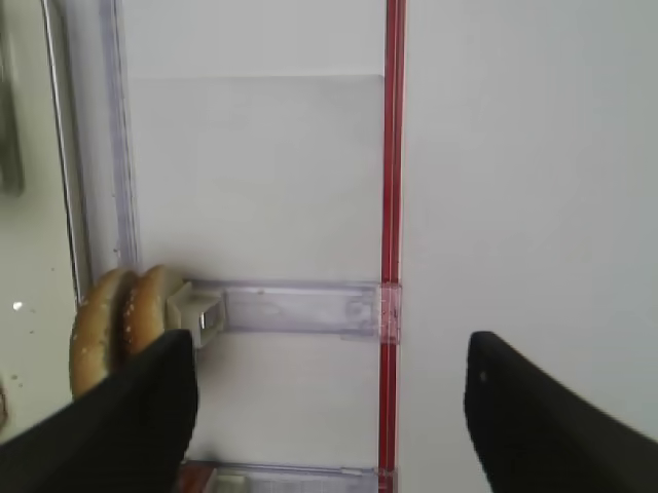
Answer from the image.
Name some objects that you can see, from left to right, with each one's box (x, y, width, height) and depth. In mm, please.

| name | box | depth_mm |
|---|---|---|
| clear plastic organizer | [43, 0, 356, 492] | 299 |
| brown bread bun | [69, 268, 69, 131] | 238 |
| brown bread bun | [123, 265, 61, 90] | 245 |

